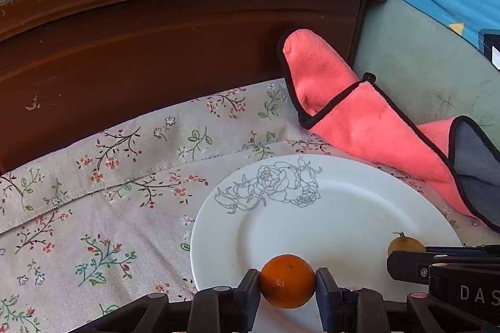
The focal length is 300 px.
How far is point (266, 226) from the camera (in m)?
0.216
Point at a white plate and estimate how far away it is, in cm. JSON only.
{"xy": [330, 214], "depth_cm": 23.4}
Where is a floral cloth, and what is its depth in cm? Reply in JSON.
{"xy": [69, 214], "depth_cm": 19.8}
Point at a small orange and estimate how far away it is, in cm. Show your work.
Position in the image: (286, 280)
Opposite edges: (287, 254), (287, 308)
Size in the image = 308 - 254 = 54 px
True size ≈ 2.7 cm
Distance = focal length * true size / size in the image = 300 * 2.7 / 54 = 15.0 cm
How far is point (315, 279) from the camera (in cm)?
14.5
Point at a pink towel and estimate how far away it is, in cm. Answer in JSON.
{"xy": [354, 119], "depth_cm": 31.4}
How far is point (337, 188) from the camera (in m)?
0.258
